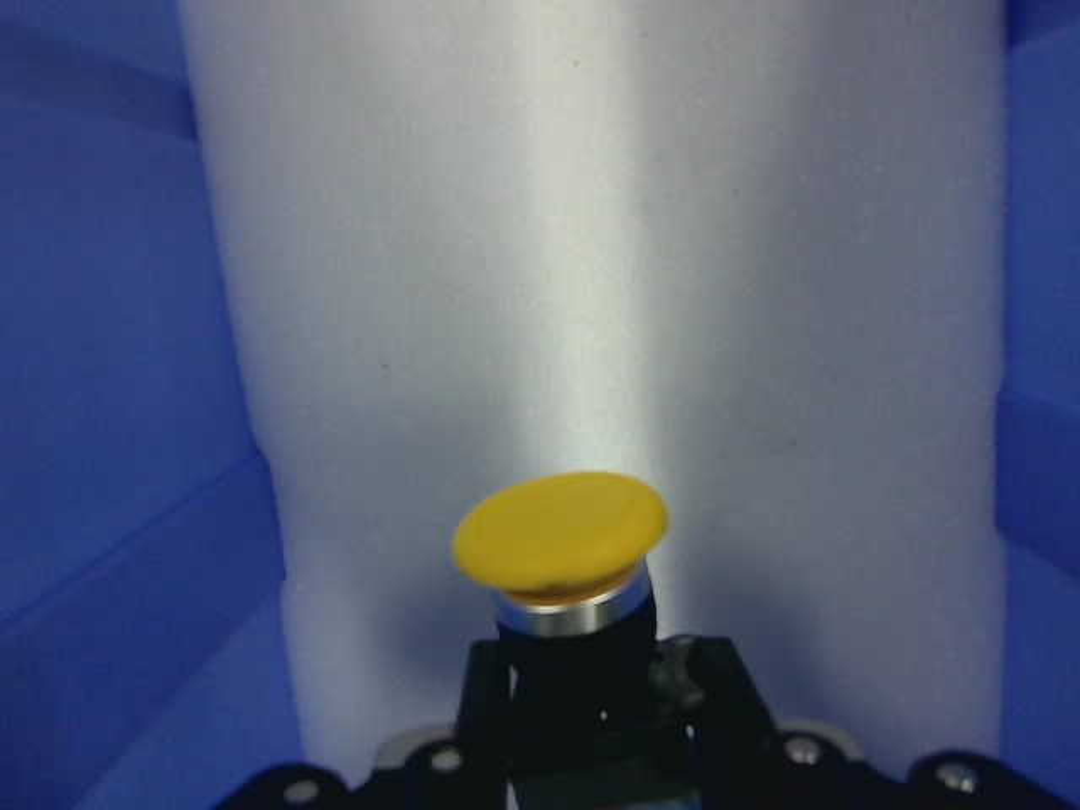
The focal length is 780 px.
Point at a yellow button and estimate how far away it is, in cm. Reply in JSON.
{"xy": [567, 532], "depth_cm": 14.3}
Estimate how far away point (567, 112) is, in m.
0.17
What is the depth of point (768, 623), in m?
0.19
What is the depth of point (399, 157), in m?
0.17
